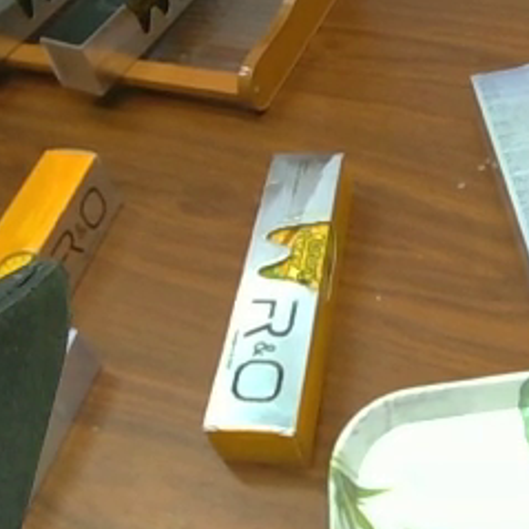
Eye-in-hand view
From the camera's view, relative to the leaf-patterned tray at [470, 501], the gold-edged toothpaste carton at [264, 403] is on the left.
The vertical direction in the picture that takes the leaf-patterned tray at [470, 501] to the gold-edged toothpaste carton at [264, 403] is up.
